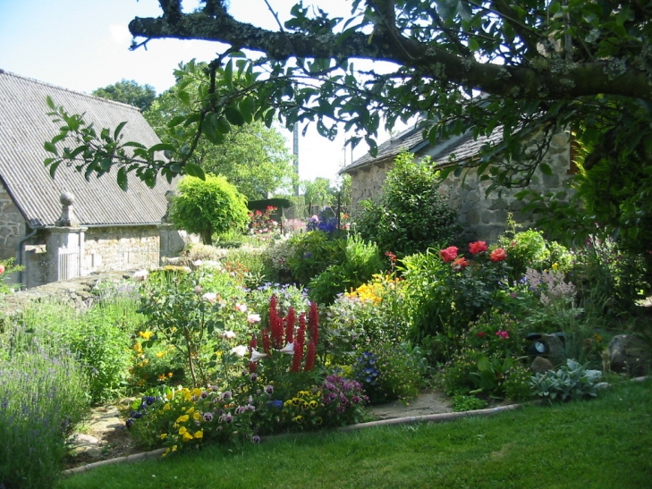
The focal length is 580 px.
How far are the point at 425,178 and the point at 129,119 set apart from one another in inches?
616

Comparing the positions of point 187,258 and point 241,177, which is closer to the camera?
point 187,258

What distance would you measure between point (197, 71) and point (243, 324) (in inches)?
163

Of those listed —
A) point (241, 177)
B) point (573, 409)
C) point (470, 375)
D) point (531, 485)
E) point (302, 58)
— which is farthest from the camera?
point (241, 177)

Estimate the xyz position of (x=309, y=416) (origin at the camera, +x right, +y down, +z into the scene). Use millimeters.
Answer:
(-125, 1261, 4281)

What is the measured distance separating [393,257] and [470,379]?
4.12 m

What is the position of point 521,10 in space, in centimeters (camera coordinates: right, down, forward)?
(82, -98, 244)

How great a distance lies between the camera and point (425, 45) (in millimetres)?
1995

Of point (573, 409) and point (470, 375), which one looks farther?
point (470, 375)

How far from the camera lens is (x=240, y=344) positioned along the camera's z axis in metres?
6.01

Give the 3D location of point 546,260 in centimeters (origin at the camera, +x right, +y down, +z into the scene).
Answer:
(294, 21, 777)

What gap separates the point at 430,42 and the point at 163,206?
18.0 m

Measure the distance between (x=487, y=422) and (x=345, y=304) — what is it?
8.71ft

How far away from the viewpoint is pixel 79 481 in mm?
3612

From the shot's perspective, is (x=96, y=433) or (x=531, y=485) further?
(x=96, y=433)

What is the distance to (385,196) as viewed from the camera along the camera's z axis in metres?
10.9

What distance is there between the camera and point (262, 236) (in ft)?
60.2

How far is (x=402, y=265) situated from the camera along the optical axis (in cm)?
999

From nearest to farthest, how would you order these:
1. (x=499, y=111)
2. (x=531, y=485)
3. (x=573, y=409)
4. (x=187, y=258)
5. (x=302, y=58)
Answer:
(x=302, y=58) < (x=499, y=111) < (x=531, y=485) < (x=573, y=409) < (x=187, y=258)

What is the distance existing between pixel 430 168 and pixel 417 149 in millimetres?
2304

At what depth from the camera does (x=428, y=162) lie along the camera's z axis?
35.3 feet

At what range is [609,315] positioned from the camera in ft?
21.2

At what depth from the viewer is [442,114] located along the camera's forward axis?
2.92m
